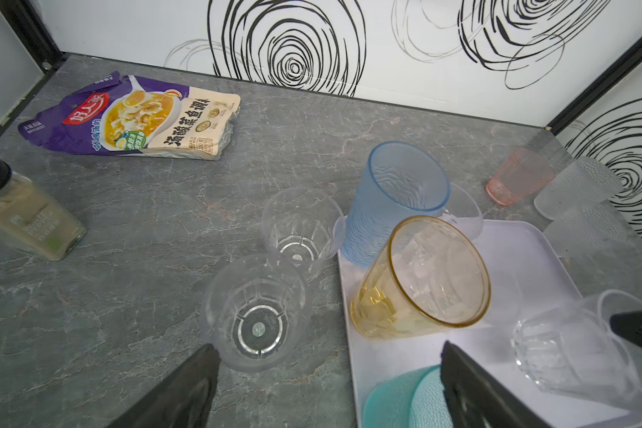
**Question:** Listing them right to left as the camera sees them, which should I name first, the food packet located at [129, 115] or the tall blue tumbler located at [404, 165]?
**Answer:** the tall blue tumbler

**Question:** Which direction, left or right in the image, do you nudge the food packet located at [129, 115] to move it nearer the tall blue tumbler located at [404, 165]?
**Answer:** right

